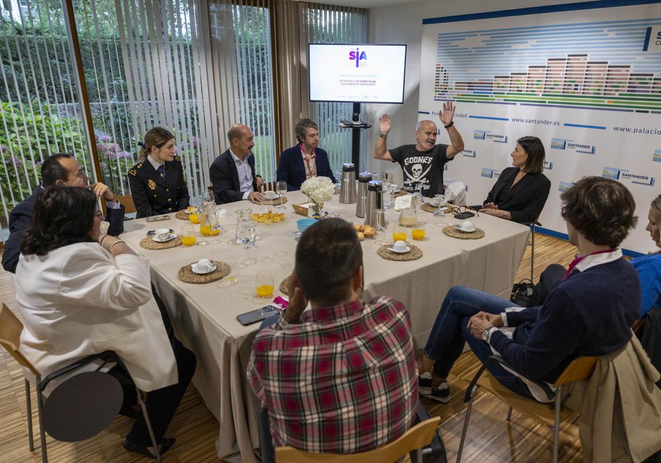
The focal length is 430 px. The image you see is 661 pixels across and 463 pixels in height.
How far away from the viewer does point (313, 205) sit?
2.92 m

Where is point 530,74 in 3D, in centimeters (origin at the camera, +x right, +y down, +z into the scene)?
(221, -174, 473)

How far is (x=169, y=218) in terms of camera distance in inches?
117

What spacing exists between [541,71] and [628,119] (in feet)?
3.38

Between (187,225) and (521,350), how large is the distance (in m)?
2.03

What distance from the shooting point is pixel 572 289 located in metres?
1.43

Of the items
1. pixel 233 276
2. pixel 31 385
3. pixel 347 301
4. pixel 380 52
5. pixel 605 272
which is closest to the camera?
pixel 347 301

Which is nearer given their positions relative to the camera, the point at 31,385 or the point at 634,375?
the point at 634,375

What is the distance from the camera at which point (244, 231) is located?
7.91 ft

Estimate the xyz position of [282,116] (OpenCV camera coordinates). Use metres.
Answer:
(-0.67, -1.62, 6.00)

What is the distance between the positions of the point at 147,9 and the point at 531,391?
505 centimetres

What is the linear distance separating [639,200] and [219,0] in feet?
16.6

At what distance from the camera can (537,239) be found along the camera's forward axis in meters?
4.86

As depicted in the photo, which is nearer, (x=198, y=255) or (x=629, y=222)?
(x=629, y=222)

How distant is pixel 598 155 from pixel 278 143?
3.92 meters

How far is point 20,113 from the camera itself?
13.8 feet

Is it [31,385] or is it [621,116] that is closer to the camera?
[31,385]

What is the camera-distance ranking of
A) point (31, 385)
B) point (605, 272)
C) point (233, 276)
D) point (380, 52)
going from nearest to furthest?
1. point (605, 272)
2. point (233, 276)
3. point (31, 385)
4. point (380, 52)

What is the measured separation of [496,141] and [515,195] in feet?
7.01

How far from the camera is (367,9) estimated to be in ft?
21.4

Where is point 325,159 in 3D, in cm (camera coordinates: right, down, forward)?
(-5, -73, 429)

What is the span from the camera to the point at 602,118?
4277 millimetres

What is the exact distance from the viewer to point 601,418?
1.53 metres
